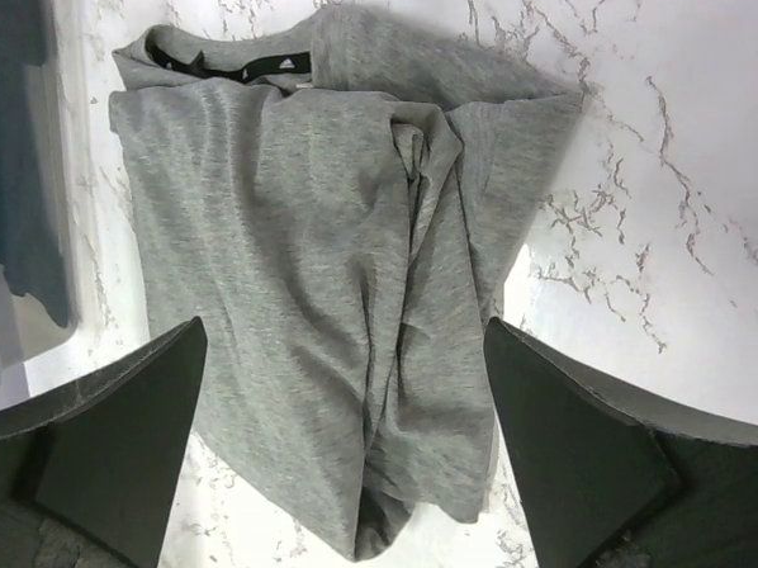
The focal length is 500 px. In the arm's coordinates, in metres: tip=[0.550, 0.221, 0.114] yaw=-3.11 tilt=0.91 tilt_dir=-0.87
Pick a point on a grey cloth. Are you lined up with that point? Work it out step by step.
Grey cloth: pixel (340, 222)
Where the gripper would land, going straight down: (461, 284)
Gap right in the image ≈ -0.047 m
Gap up in the image ≈ 0.026 m
Image right, in the arm's axes = (cos(yaw), sin(yaw)) = (cos(-3.11), sin(-3.11)) = (-1.000, -0.032)
Image up, in the arm's axes = (-sin(yaw), cos(yaw)) = (0.032, -1.000)
Move = gap right · image right + gap up · image up = -0.047 · (-1.000, -0.032) + 0.026 · (0.032, -1.000) = (0.048, -0.024) m
Target = tip + move = (0.550, 0.221) + (0.048, -0.024) = (0.598, 0.197) m
Distance to move = √(0.048² + (-0.024)²) = 0.054 m
Lined up (within 0.02 m)? 0.054 ≥ 0.02, so no
